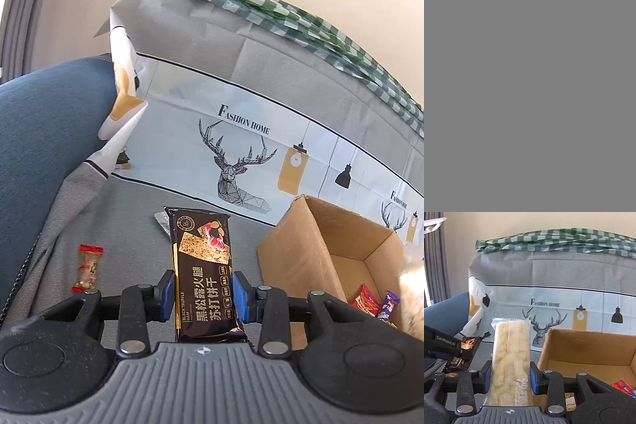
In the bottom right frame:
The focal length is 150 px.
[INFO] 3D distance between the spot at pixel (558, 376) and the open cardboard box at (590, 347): 0.345 metres
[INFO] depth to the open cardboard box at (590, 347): 0.397 metres
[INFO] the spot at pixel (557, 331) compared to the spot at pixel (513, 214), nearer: the spot at pixel (557, 331)
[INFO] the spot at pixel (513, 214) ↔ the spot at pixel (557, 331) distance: 0.760 metres
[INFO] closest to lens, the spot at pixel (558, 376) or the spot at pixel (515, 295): the spot at pixel (558, 376)
